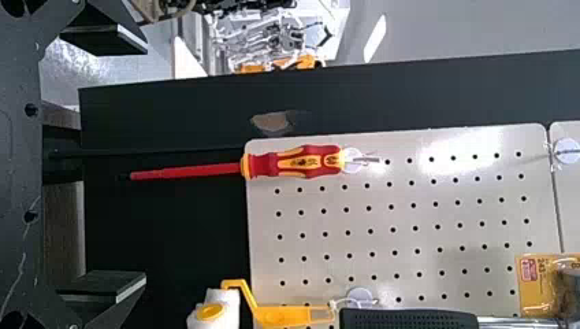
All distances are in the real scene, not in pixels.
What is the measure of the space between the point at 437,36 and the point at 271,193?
8.903 ft

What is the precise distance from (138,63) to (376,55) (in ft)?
7.452

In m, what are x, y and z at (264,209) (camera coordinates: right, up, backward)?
(-0.034, -0.060, -0.391)

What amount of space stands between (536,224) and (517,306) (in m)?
0.110

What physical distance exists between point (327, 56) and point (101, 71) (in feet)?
8.975

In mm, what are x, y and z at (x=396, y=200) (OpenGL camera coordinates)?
(140, -49, -391)

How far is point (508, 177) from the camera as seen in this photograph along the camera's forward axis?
39.3 cm

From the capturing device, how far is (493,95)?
42.7 cm

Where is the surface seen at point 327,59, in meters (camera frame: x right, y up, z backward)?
(0.457, 1.272, -3.624)

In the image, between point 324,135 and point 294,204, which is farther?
point 324,135

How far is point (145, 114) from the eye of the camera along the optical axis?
1.470 ft

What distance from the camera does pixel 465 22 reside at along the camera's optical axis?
236.0 centimetres

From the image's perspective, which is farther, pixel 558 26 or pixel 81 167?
pixel 558 26

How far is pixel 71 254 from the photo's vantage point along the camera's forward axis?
0.452 meters

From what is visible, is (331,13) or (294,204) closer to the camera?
(294,204)

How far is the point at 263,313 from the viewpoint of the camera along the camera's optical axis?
0.345 meters

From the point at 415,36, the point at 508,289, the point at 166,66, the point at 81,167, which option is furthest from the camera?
the point at 415,36

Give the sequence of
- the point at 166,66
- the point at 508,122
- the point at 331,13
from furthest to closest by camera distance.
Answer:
the point at 331,13 > the point at 166,66 > the point at 508,122

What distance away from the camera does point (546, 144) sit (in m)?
0.396

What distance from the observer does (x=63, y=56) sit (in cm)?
120.3

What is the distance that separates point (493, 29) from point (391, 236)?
2.631 meters

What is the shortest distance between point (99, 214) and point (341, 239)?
36.1 centimetres

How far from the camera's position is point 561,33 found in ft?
6.940
